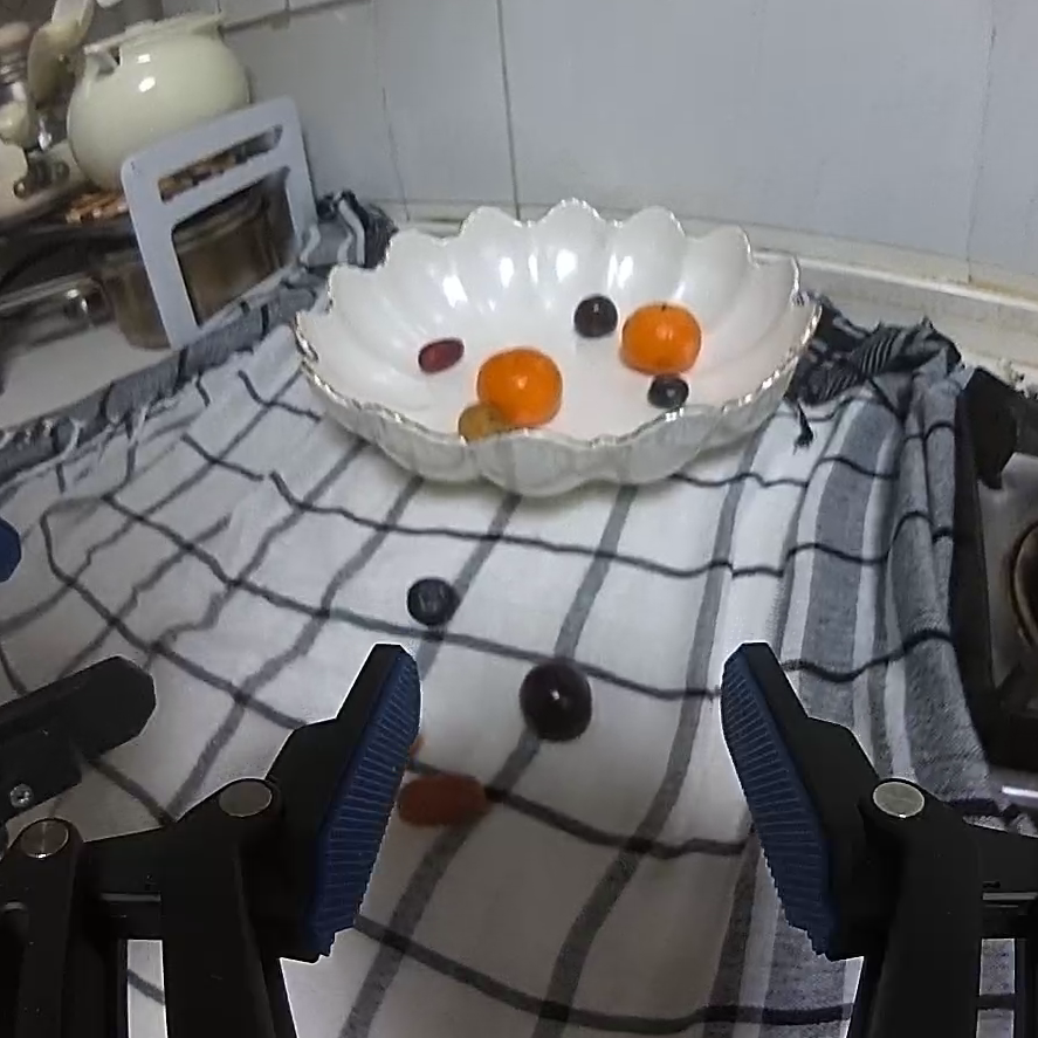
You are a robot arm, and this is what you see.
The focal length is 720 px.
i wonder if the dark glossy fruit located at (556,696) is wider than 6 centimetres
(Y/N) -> N
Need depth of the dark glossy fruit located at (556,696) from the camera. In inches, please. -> 9.4 inches
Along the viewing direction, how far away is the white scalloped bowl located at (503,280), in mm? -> 483 millimetres
